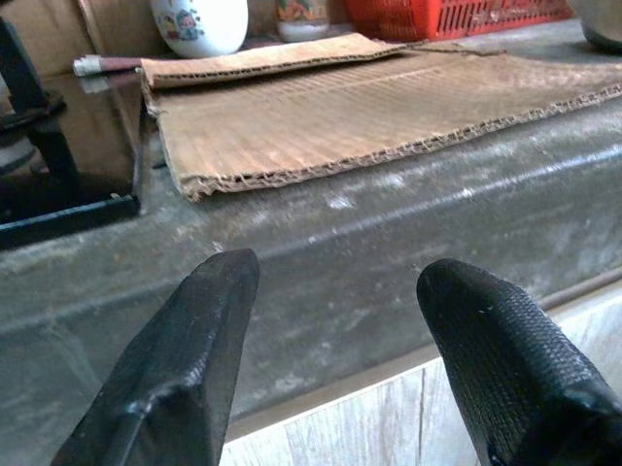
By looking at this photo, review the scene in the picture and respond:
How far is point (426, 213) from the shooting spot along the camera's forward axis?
0.14m

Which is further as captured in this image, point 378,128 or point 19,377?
point 378,128

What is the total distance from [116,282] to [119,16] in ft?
1.81

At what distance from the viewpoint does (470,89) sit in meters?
0.24

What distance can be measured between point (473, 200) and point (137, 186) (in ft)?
0.43

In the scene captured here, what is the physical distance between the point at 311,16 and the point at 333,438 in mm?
527

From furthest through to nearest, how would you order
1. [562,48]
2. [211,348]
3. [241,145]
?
[562,48], [241,145], [211,348]

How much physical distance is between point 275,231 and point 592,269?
175 mm

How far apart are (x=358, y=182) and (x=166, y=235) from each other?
0.07 m

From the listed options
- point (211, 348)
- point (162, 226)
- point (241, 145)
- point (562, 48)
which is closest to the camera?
point (211, 348)

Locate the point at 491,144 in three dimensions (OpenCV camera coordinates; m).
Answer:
(0.079, -0.040, 0.176)

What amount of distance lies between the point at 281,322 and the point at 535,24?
0.59 m

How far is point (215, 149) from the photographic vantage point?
7.00 inches

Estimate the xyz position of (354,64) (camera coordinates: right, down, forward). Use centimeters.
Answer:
(3.5, -14.8, 34.8)

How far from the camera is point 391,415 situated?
203mm

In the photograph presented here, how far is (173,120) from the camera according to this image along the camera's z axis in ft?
0.75

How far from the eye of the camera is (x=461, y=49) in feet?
1.20

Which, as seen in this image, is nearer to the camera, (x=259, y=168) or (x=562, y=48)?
(x=259, y=168)

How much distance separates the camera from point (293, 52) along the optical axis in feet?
1.23

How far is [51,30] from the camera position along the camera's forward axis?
1.669 ft

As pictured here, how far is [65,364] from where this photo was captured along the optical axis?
116 mm

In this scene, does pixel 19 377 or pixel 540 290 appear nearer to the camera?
pixel 19 377

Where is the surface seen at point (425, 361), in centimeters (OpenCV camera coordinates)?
(5.3, 6.3, 19.0)
